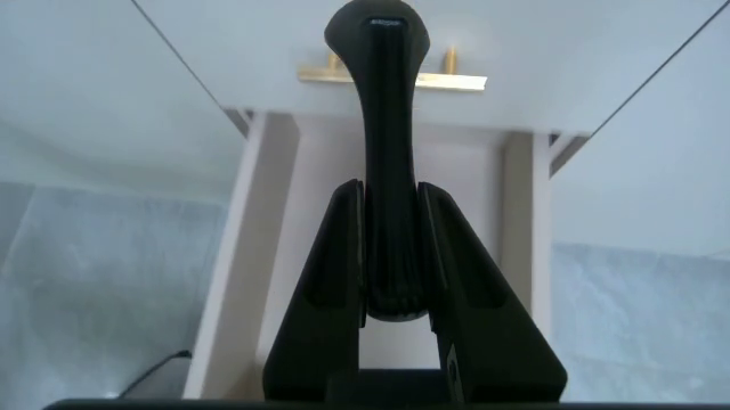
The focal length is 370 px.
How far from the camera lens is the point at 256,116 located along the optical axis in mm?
462

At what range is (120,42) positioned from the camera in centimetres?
33.6

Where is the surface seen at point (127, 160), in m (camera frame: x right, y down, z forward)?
(-0.415, -0.078, 0.647)

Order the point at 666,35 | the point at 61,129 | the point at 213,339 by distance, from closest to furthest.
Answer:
the point at 666,35, the point at 213,339, the point at 61,129

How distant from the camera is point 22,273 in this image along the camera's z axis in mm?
1057

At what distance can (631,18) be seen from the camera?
0.883 feet

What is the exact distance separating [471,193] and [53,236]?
47.61 inches

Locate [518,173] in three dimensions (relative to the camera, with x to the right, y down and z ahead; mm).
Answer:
(213, -43, 515)

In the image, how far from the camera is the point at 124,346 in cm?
97.1

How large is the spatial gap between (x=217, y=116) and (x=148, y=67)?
93mm

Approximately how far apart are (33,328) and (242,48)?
45.33 inches

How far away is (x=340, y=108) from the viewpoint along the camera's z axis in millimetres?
408

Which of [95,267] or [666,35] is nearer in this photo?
[666,35]

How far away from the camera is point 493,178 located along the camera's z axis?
1.954 feet

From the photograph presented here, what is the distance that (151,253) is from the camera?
3.459 feet

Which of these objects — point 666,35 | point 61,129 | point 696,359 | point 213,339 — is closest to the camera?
point 666,35

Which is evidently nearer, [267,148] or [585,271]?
[267,148]

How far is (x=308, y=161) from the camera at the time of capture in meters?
0.58

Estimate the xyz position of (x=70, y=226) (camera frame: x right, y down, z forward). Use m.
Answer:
(-0.879, 0.064, 1.103)

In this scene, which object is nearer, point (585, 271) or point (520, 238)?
point (520, 238)

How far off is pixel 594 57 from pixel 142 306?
113.1cm

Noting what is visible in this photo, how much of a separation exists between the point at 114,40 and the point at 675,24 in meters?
0.46

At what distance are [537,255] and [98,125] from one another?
1.989 ft
